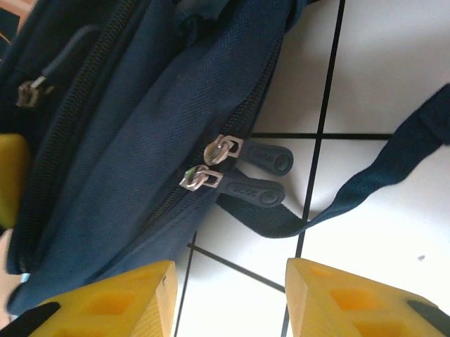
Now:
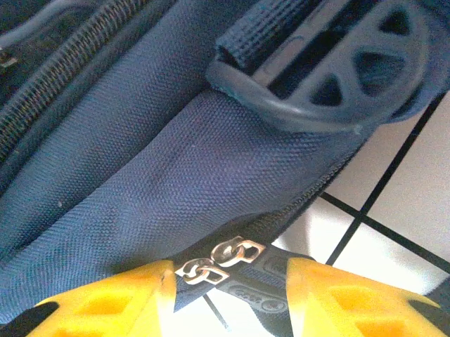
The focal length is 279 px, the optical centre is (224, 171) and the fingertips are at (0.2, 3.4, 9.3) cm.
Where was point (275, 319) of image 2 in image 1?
[274, 217]
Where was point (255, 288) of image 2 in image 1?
[248, 182]
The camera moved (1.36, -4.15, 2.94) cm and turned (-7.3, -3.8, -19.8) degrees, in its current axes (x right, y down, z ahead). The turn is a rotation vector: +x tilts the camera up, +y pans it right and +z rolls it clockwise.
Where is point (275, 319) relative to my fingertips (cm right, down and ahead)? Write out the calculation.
Match in image 1: (274, 217)
Lens distortion: small
Without the rotation = (274, 217) rotated by (7.3, 3.8, 19.8) degrees = (280, 199)
Disparity in y = 199 - 319 = -120 px
Pixels from centre = 199 - 171 = 28 px
Depth = (focal length * move down - pixels from centre * move ahead) / disparity = (279 * (-4.15) - 28 * 2.94) / (-120) = (-1157.85 - 82.32) / (-120) = -1240.17 / (-120) = 10.3 cm
Right of the camera = (x - centre x) * depth / focal length = (275 - 224) * 10.3 / 279 = 1.9 cm
Down from the camera = (y - centre y) * depth / focal length = (319 - 171) * 10.3 / 279 = 5.5 cm
Offset = (right, down, depth) - fingertips = (1.9, 5.5, 10.3) - (0.2, 3.4, 9.3) = (1.7, 2.1, 1.0) cm
If I closed now, would that point be between the fingertips? no
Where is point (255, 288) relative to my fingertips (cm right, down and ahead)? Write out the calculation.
Match in image 1: (248, 182)
Lens distortion: small
Without the rotation = (248, 182) rotated by (7.3, 3.8, 19.8) degrees = (267, 158)
Disparity in y = 158 - 288 = -130 px
Pixels from centre = 158 - 171 = -13 px
Depth = (focal length * move down - pixels from centre * move ahead) / disparity = (279 * (-4.15) - (-13) * 2.94) / (-130) = (-1157.85 - (-38.22)) / (-130) = -1119.63 / (-130) = 8.6 cm
Right of the camera = (x - centre x) * depth / focal length = (255 - 224) * 8.6 / 279 = 1.0 cm
Down from the camera = (y - centre y) * depth / focal length = (288 - 171) * 8.6 / 279 = 3.6 cm
Offset = (right, down, depth) - fingertips = (1.0, 3.6, 8.6) - (0.2, 3.4, 9.3) = (0.8, 0.2, -0.7) cm
If I closed now, would that point be between the fingertips? yes
